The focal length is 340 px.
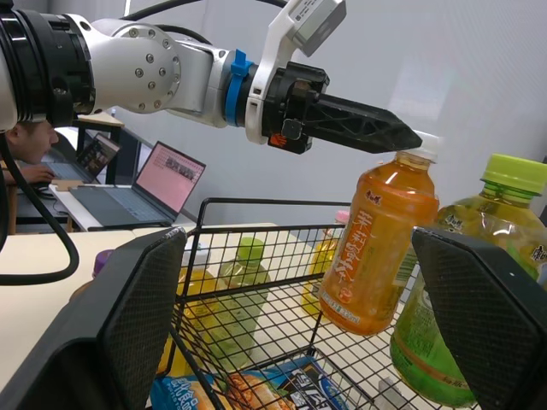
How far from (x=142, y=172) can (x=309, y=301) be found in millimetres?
902

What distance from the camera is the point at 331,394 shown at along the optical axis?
1.000 feet

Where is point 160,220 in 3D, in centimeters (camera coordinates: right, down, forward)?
(-35.1, 4.4, 101.2)

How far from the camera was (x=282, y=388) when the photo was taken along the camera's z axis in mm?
278

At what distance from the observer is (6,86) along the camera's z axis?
0.185 metres

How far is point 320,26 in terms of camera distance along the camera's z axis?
0.230m

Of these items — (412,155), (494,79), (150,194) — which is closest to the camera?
(412,155)

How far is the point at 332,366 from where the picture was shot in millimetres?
369

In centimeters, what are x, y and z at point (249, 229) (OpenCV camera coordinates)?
(-2.0, 1.8, 26.0)

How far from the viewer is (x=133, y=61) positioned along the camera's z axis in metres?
0.217

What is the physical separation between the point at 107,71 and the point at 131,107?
32 millimetres

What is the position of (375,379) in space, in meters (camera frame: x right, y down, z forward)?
(0.129, 0.225, 0.430)

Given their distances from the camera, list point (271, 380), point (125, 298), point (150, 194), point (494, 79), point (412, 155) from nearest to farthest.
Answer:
point (125, 298), point (412, 155), point (271, 380), point (494, 79), point (150, 194)

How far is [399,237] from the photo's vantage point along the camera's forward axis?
0.728ft

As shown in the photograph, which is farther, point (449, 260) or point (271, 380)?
point (271, 380)

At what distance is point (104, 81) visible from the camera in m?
0.213

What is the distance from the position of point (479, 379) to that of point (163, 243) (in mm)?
79

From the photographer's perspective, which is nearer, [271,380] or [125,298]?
[125,298]

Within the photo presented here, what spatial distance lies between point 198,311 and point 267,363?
0.083 meters

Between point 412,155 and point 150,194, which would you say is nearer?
point 412,155

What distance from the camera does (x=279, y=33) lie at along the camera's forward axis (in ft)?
0.751

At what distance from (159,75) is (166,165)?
0.961 m

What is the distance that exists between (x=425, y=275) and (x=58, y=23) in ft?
0.776
